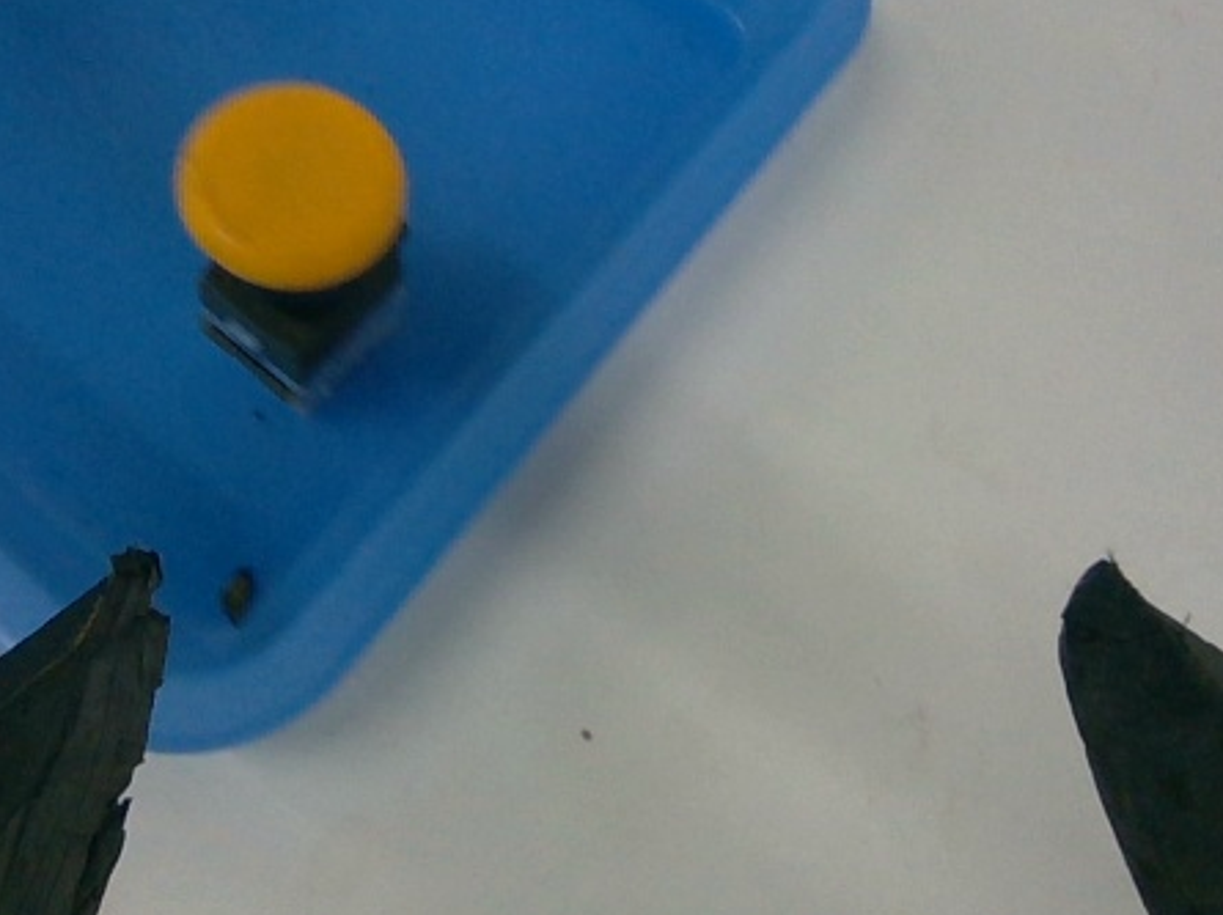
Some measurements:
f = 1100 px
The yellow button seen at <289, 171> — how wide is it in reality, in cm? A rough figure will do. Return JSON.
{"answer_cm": 4}
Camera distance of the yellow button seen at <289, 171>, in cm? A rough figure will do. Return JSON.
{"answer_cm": 19}
